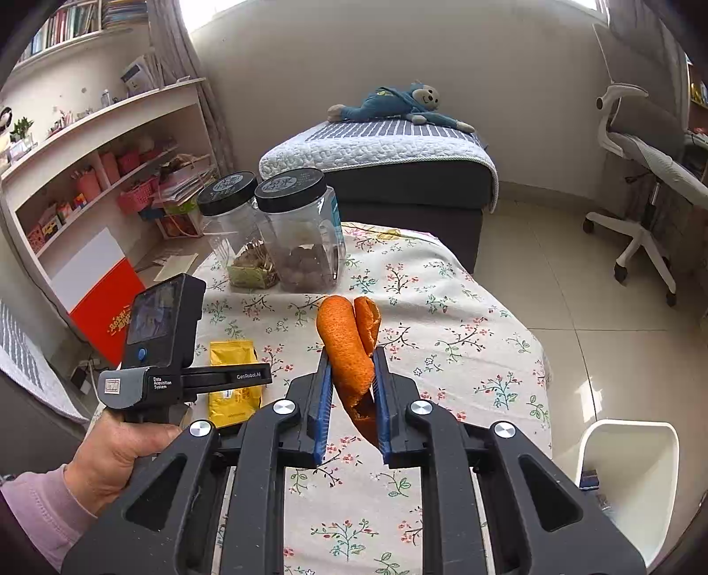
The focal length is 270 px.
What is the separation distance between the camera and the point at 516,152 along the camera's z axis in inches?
36.03

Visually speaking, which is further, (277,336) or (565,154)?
(565,154)

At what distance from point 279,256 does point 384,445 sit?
316 mm

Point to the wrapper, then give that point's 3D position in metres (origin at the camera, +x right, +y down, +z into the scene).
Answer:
(232, 404), at (-0.126, 0.119, 0.244)

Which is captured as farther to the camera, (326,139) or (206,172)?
(206,172)

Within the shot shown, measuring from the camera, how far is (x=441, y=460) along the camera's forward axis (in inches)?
2.17

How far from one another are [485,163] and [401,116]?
0.415m

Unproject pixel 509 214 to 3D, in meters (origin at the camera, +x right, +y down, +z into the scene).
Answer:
(0.644, -0.311, 0.979)

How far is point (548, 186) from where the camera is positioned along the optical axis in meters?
0.964

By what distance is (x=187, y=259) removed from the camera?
1.012m

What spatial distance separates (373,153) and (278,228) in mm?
323

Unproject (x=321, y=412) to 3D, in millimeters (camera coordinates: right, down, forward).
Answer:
(-10, 37, 77)

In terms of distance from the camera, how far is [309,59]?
820 millimetres

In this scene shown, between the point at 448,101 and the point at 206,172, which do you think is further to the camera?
the point at 206,172

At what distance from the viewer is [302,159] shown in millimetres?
574

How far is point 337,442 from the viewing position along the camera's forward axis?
0.773ft

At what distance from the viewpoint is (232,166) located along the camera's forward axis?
1198 mm

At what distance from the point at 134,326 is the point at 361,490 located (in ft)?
0.809
